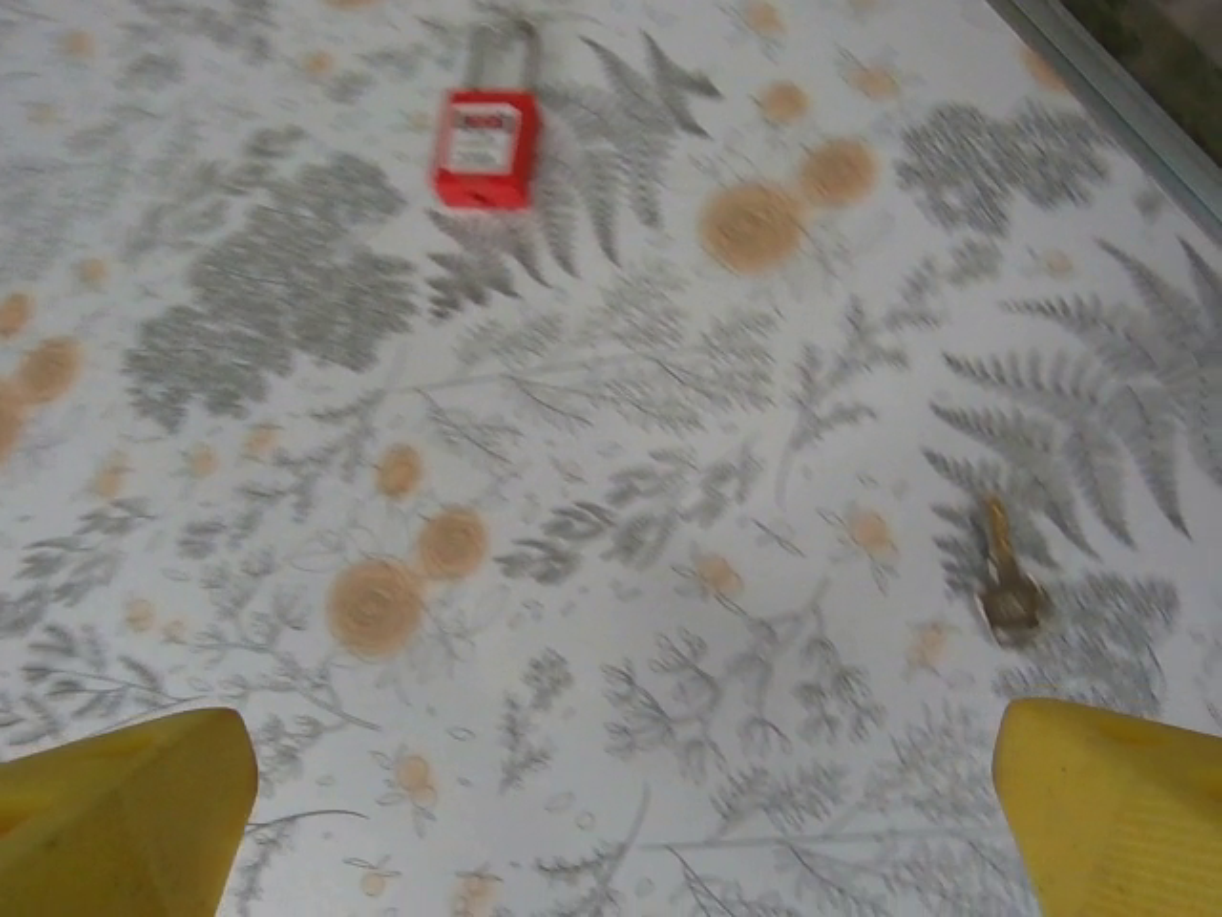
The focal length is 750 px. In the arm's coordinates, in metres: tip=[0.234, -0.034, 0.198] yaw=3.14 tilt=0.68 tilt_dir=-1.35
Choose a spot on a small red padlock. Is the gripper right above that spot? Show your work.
Small red padlock: pixel (489, 125)
Spot straight below the gripper: (711, 664)
Error right in the image ≈ -0.080 m
Error up in the image ≈ 0.219 m
Image right, in the arm's axes = (cos(yaw), sin(yaw)) = (cos(3.14), sin(3.14)) = (-1.000, 0.002)
Image up, in the arm's axes = (-sin(yaw), cos(yaw)) = (-0.002, -1.000)
Move = error right · image right + error up · image up = -0.080 · (-1.000, 0.002) + 0.219 · (-0.002, -1.000) = (0.080, -0.219) m
New position = tip + move = (0.234, -0.034) + (0.080, -0.219) = (0.314, -0.253) m
Length of the move = √(0.080² + (-0.219)²) = 0.233 m
Lined up (within 0.02 m)? 0.233 ≥ 0.02, so no
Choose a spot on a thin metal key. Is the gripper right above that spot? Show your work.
Thin metal key: pixel (1012, 600)
Spot straight below the gripper: (711, 664)
Error right in the image ≈ 0.105 m
Error up in the image ≈ 0.020 m
Image right, in the arm's axes = (cos(yaw), sin(yaw)) = (cos(3.14), sin(3.14)) = (-1.000, 0.002)
Image up, in the arm's axes = (-sin(yaw), cos(yaw)) = (-0.002, -1.000)
Move = error right · image right + error up · image up = 0.105 · (-1.000, 0.002) + 0.020 · (-0.002, -1.000) = (-0.105, -0.020) m
New position = tip + move = (0.234, -0.034) + (-0.105, -0.020) = (0.129, -0.054) m
Length of the move = √((-0.105)² + (-0.020)²) = 0.107 m
Lined up (within 0.02 m)? 0.107 ≥ 0.02, so no
